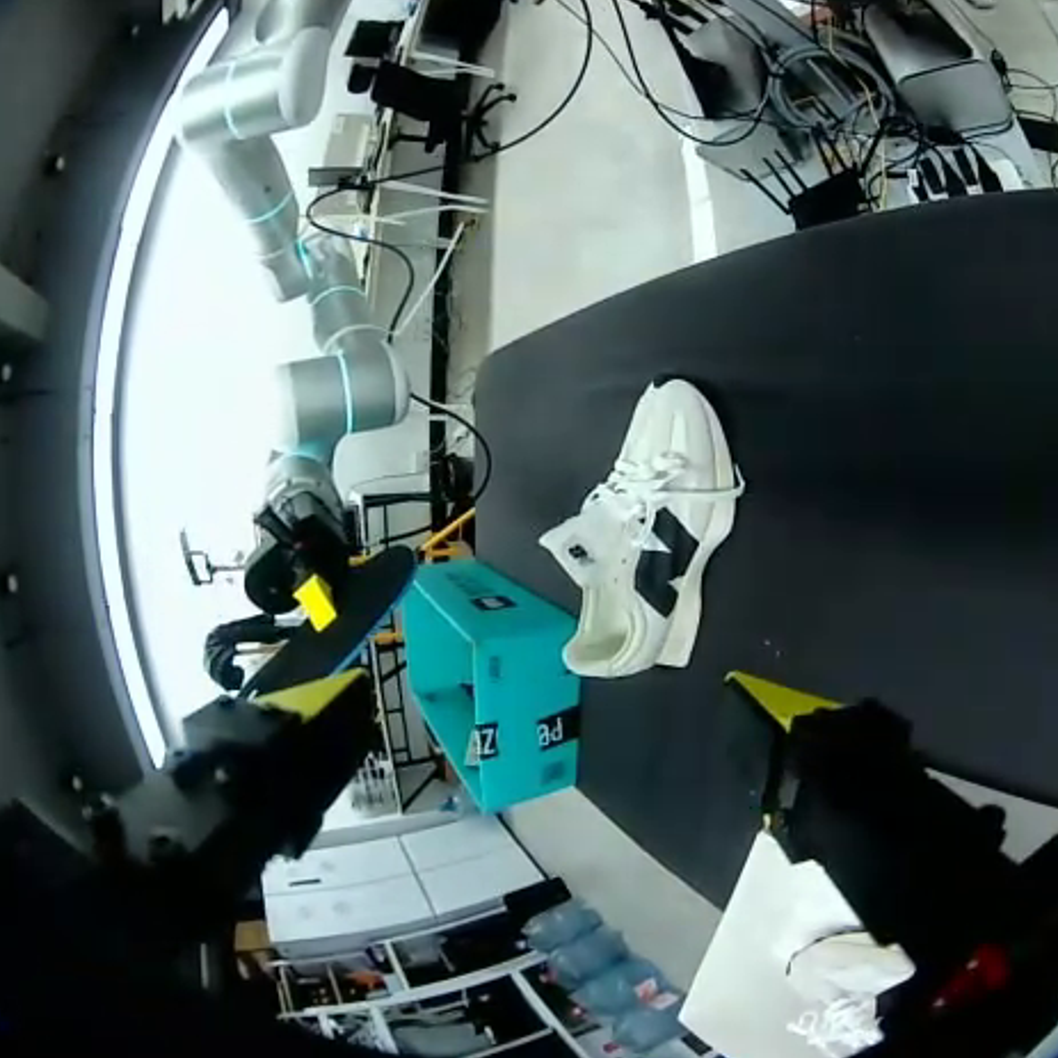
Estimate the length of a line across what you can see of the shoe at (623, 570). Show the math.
True size: about 27.5 cm
Opposite edges: (590, 675), (684, 383)
Size in the image = sqrt((684 - 590)^2 + (675 - 383)^2) = 307 px
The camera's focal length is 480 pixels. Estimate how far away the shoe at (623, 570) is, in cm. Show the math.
Depth = focal length * true size / size in the image = 480 * 27.5 / 307 = 43.0 cm
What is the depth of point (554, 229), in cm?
201.7
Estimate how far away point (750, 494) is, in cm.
38.7
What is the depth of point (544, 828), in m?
2.478
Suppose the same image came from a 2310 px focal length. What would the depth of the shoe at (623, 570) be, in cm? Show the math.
Depth = focal length * true size / size in the image = 2310 * 27.5 / 307 = 206.9 cm
